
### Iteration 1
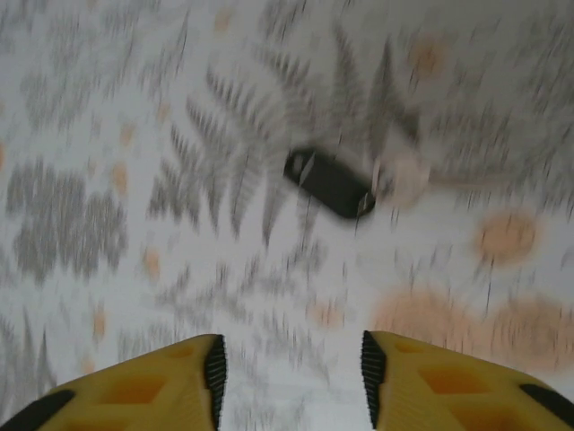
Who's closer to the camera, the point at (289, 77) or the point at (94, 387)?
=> Going with the point at (94, 387).

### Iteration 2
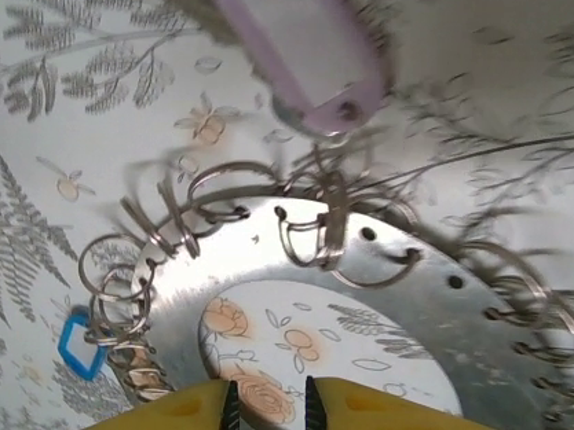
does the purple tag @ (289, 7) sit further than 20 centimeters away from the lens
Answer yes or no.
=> No.
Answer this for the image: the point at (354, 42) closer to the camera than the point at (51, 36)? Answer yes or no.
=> Yes.
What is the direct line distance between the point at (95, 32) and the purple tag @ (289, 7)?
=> Close to 5.4 centimeters.
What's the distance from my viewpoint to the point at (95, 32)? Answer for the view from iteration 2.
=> It's 13.0 centimeters away.

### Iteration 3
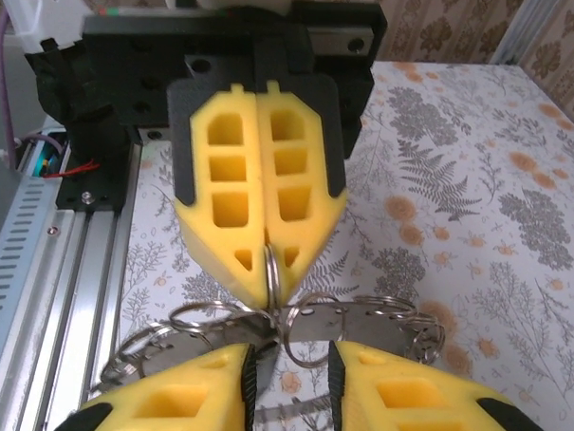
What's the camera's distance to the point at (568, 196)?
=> Close to 51.2 centimeters.
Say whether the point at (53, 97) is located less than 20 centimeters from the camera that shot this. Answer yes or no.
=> No.
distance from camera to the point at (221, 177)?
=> Somewhere near 11.3 centimeters.
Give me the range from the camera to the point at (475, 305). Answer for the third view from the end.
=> It's about 14.1 centimeters away.

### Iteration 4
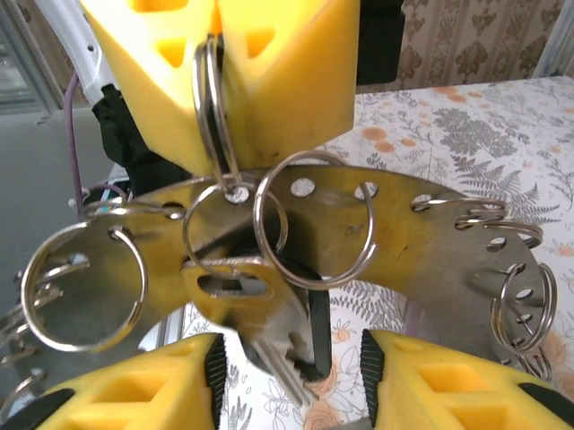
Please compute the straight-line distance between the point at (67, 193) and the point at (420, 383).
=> It comes to 53.2 centimeters.

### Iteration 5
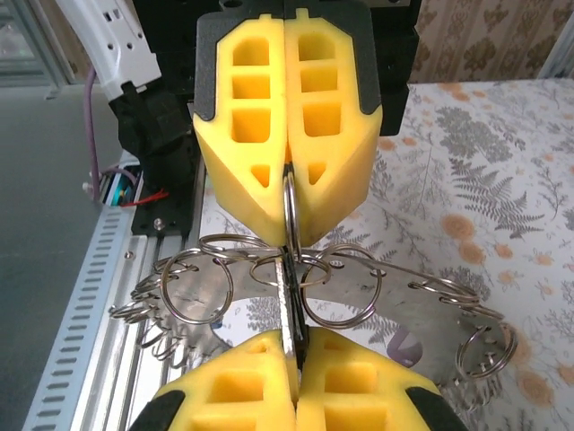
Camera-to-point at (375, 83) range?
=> 9.5 centimeters, roughly.
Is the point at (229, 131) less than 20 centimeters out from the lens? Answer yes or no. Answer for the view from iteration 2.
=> Yes.
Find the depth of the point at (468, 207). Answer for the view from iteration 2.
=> The camera is 11.8 centimeters from the point at (468, 207).
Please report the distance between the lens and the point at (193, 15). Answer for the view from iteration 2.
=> Roughly 11.7 centimeters.
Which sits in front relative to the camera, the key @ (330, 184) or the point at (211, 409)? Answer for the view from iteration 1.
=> That's the point at (211, 409).
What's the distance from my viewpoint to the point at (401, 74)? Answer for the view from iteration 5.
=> That's 14.2 centimeters.
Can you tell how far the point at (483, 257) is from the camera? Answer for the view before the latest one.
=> I'd estimate 11.0 centimeters.
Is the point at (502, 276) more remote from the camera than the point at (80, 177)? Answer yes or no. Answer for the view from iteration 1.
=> No.
